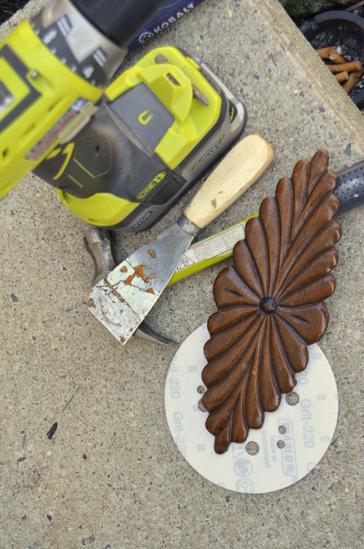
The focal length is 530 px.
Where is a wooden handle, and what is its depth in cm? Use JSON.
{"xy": [229, 180], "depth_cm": 37.7}
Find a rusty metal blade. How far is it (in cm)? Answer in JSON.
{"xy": [137, 282], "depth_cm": 39.2}
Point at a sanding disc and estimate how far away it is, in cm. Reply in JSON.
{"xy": [261, 446], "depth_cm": 38.5}
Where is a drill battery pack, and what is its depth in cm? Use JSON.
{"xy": [146, 143], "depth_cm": 35.6}
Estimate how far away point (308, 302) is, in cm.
35.7
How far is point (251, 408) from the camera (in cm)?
36.9
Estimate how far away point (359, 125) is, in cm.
39.0
